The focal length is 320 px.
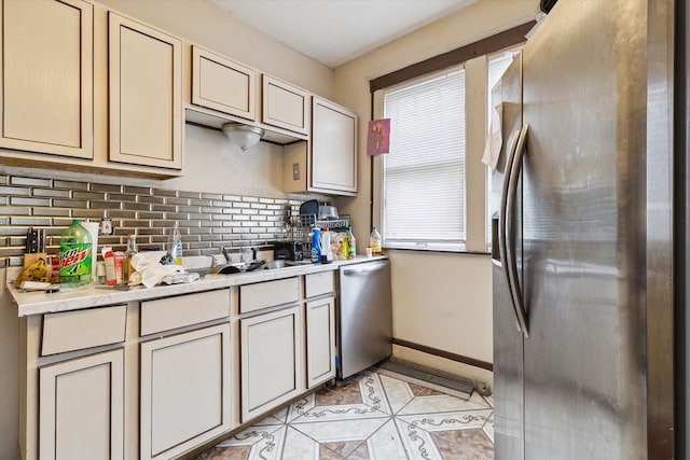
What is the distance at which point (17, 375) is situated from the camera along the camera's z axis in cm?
154

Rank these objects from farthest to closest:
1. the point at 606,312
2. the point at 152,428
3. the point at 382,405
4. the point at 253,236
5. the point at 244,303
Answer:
the point at 253,236, the point at 382,405, the point at 244,303, the point at 152,428, the point at 606,312

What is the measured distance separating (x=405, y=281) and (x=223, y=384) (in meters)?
1.57

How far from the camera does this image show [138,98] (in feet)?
5.29

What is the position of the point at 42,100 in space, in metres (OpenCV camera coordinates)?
(-1.26, -0.54, 1.36)

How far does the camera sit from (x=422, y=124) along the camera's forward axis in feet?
8.58

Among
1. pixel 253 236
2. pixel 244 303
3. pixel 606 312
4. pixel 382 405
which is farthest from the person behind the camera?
pixel 253 236

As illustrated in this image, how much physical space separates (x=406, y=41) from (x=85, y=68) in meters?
2.19

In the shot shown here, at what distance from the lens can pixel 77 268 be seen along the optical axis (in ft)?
4.66

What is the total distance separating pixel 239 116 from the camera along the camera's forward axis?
6.70ft

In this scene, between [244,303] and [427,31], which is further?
[427,31]

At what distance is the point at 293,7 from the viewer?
89.4 inches

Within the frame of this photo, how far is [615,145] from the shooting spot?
575 millimetres

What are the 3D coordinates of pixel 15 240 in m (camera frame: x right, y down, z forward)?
(-1.50, 0.05, 1.48)

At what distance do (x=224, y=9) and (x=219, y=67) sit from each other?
69 centimetres

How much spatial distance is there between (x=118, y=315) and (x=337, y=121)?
2.08 meters

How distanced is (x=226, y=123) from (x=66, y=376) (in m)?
1.55

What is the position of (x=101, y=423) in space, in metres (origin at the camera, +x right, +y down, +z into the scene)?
(-0.96, 0.76, 1.28)

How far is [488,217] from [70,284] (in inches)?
92.7

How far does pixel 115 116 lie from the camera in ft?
5.06

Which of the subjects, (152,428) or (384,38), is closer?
(152,428)

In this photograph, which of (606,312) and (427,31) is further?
(427,31)

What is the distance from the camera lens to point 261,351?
71.5 inches
